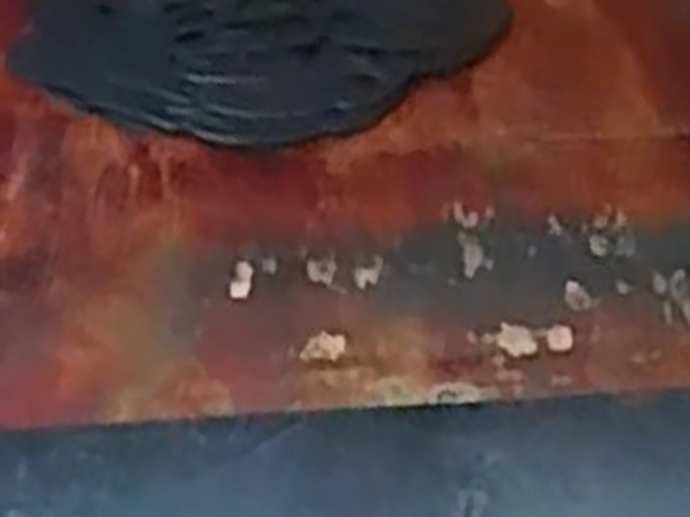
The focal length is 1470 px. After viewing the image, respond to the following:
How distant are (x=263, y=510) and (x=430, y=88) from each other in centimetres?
26.6

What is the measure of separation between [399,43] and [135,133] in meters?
0.15

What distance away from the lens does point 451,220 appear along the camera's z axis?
71.3cm

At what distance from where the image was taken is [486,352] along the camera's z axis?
0.67 metres

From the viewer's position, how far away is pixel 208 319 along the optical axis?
26.93 inches

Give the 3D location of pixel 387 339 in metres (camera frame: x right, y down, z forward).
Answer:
(0.019, 0.036, 0.667)

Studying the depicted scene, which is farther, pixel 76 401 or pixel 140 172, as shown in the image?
pixel 140 172

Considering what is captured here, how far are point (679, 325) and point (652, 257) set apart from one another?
3.8 centimetres

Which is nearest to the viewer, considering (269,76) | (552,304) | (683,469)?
(683,469)

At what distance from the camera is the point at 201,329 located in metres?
0.68

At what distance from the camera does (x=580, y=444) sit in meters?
0.62

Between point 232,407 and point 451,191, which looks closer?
point 232,407

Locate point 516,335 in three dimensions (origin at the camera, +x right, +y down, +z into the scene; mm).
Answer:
(77, 35, 672)

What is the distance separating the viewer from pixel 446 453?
0.63 meters

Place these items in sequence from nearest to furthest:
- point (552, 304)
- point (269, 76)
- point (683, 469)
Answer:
point (683, 469) → point (552, 304) → point (269, 76)

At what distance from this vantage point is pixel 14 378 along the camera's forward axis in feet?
2.19

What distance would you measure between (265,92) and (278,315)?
136 mm

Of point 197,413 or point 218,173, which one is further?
point 218,173

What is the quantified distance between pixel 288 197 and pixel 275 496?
0.18 metres

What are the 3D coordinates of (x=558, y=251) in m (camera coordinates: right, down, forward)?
(0.101, -0.003, 0.707)

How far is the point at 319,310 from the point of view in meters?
0.69

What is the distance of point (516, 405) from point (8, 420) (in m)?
0.23

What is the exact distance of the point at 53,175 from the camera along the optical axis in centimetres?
76.0
